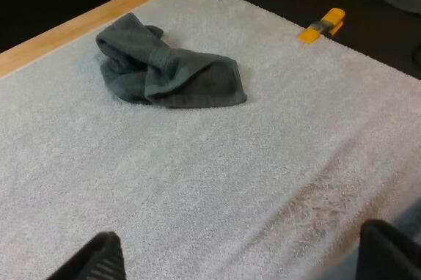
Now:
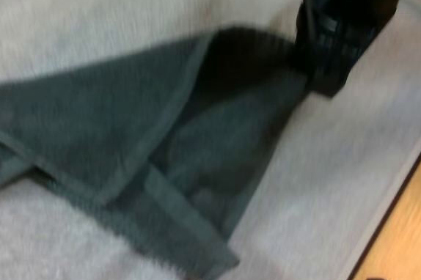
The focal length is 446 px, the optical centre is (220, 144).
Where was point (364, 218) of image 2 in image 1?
out of view
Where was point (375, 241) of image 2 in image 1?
out of view
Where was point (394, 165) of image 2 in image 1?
out of view
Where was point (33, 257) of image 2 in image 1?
out of view
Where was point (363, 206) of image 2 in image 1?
out of view
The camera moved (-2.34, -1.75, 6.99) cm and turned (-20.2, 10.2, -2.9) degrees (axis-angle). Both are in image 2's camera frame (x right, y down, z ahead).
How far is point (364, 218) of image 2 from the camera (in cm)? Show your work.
In image 1: out of view, so can't triangulate
Depth ~ 35.5 cm
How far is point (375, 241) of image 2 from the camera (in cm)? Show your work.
In image 1: out of view, so can't triangulate
Depth ~ 34.9 cm
